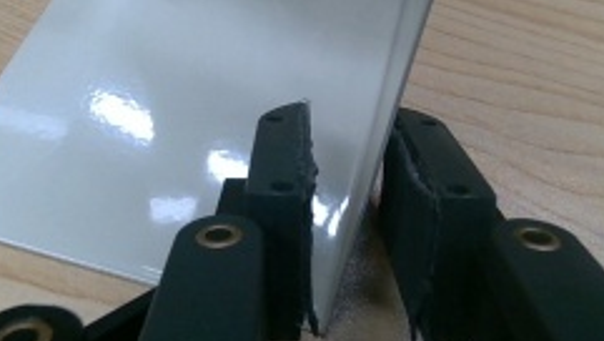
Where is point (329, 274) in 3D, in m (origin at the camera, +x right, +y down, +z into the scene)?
(0.005, 0.019, 0.101)

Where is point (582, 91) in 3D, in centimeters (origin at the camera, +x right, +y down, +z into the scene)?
(6.7, -1.9, 12.9)

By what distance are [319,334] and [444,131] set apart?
0.142 ft

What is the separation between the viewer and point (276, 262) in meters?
0.075

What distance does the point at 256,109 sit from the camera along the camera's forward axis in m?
0.123

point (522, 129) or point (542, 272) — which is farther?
point (522, 129)

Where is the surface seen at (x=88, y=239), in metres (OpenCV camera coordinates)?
(-0.042, 0.013, 0.108)

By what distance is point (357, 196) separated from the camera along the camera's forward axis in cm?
9.6

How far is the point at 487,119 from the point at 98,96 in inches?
3.50

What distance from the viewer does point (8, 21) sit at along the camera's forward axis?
0.132 m

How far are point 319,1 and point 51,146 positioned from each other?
0.240ft

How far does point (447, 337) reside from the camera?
78 millimetres

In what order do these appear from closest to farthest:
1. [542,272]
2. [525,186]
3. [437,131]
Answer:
[542,272] → [437,131] → [525,186]

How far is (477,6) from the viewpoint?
14.0 centimetres

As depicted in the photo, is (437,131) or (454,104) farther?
(454,104)

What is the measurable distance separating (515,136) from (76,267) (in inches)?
3.80

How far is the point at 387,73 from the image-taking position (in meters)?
0.126

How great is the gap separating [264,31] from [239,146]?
1.30 inches

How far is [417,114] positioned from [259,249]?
0.041 m

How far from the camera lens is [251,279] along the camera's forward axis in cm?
6.2

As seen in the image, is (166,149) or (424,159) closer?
(424,159)

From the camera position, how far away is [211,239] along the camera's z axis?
0.229 ft

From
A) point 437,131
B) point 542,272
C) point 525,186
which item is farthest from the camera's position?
point 525,186
